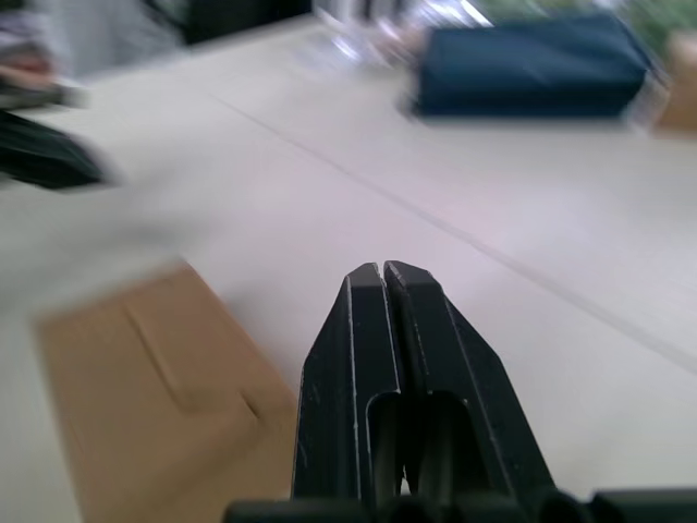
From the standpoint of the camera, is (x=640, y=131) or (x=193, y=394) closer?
(x=193, y=394)

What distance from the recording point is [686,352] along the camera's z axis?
21.4 centimetres

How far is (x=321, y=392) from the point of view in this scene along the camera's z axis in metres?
0.061

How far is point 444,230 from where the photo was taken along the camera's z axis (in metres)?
0.294

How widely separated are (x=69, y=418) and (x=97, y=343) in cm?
3.3

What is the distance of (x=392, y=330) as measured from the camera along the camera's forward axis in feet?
0.226

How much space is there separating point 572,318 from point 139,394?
216 millimetres

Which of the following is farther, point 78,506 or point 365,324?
point 78,506

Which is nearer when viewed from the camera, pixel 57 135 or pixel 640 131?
pixel 57 135

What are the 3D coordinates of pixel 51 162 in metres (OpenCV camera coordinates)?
(-0.146, -0.047, 0.208)

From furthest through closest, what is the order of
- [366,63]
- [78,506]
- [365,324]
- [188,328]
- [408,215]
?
[366,63]
[408,215]
[188,328]
[78,506]
[365,324]

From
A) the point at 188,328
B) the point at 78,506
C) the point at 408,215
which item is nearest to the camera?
the point at 78,506

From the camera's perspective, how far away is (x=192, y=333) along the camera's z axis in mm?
174

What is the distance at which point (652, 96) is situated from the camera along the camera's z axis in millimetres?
412

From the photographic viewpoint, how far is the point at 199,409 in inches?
5.78

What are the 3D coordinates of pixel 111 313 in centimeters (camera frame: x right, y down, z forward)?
(-10.3, 2.4, 18.4)

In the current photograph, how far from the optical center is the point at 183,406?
0.148 meters

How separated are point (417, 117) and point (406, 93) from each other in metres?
0.065

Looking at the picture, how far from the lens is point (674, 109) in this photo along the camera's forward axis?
393 mm

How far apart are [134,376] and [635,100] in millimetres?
505

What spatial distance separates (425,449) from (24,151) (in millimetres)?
236

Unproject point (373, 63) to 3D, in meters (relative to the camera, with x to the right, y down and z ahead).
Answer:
(0.033, -0.256, 0.555)

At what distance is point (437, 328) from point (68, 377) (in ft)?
0.510
